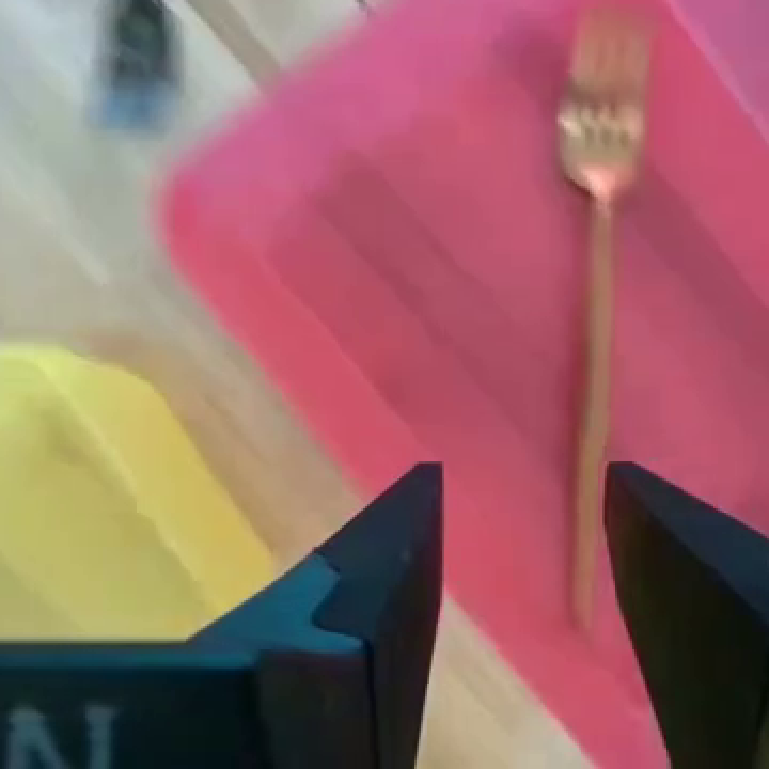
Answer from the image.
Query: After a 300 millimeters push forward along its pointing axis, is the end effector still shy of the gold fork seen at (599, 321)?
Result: no
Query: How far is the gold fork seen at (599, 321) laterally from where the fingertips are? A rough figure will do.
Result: Something like 3 centimeters right.
